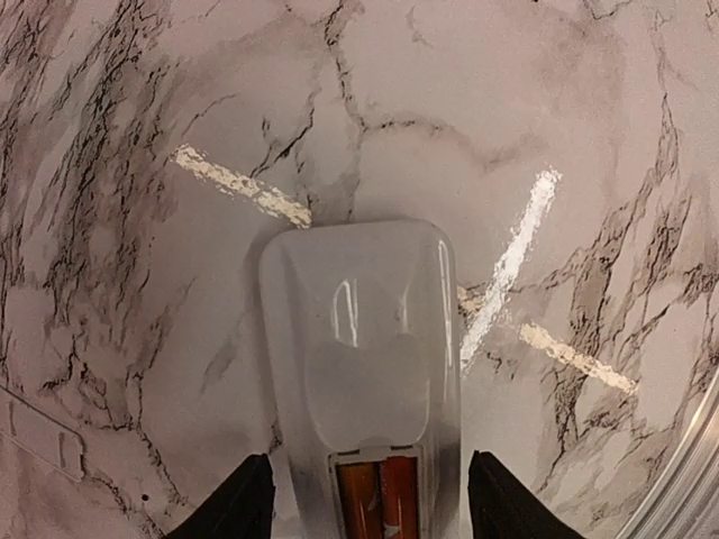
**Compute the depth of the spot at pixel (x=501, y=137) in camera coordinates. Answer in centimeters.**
~10.3 centimeters.

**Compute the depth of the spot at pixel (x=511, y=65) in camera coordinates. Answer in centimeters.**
~10.0 centimeters.

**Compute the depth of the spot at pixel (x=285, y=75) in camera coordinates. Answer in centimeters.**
~9.8 centimeters.

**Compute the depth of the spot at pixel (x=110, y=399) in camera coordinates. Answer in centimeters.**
~10.5 centimeters.

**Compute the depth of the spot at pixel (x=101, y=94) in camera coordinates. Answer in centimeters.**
~9.5 centimeters.

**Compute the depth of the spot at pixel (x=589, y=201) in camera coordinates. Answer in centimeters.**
~10.6 centimeters.

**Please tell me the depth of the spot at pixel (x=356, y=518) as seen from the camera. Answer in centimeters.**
~9.2 centimeters.

